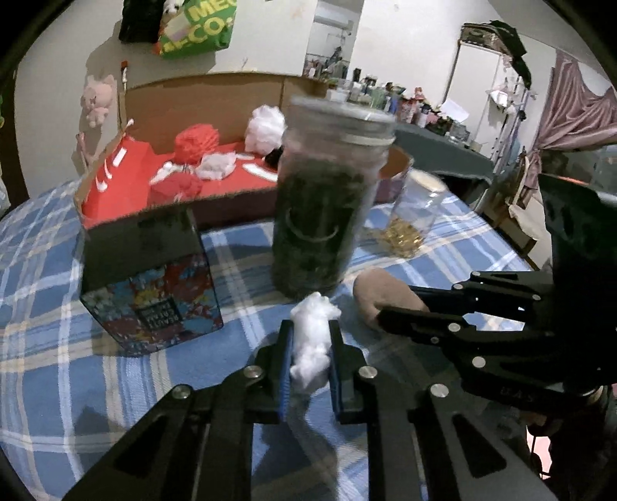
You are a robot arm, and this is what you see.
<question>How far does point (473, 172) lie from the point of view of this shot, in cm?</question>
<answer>118.4 centimetres</answer>
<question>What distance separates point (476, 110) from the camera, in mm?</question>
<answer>1192 millimetres</answer>
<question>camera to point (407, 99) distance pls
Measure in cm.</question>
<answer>102.4 centimetres</answer>
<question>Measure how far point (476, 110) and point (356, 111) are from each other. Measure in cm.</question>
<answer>207.0 centimetres</answer>
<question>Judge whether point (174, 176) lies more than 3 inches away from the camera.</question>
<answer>Yes</answer>
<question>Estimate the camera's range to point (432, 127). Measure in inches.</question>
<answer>47.4 inches</answer>
